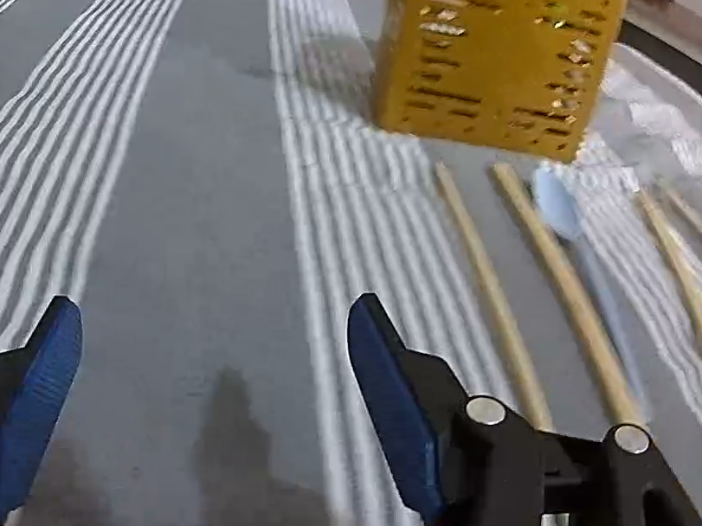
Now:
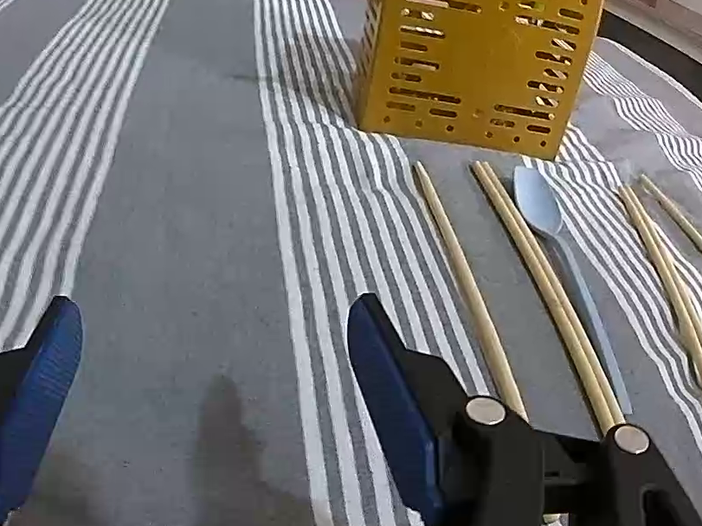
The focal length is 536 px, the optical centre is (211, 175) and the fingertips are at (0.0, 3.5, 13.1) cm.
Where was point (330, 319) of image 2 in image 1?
[343, 320]
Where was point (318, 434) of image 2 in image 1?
[333, 435]
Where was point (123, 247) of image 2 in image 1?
[135, 243]
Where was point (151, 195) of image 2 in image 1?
[164, 191]
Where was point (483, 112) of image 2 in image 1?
[502, 114]
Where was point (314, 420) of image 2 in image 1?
[329, 421]
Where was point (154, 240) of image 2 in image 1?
[166, 237]
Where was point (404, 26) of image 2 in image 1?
[424, 25]
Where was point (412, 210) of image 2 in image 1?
[432, 211]
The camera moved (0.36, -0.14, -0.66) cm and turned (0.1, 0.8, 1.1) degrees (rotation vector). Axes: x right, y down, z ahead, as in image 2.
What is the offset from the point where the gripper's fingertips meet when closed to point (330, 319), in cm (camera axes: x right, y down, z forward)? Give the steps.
Same point in image 1: (343, 320)
Lens distortion: too large to triangulate
Estimated depth: about 20.4 cm
Right of the camera: about 4.7 cm
Down from the camera: about 5.7 cm
From the fingertips = (right, down, depth) - fingertips = (4.7, 5.7, 20.4) - (0.0, 3.5, 13.1) = (4.7, 2.2, 7.3) cm
Between the fingers? no
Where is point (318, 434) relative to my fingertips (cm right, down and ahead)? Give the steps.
Same point in image 1: (333, 435)
Lens distortion: too large to triangulate
Estimated depth: about 16.0 cm
Right of the camera: about 3.6 cm
Down from the camera: about 8.6 cm
From the fingertips = (right, down, depth) - fingertips = (3.6, 8.6, 16.0) - (0.0, 3.5, 13.1) = (3.6, 5.1, 2.9) cm
Between the fingers? no
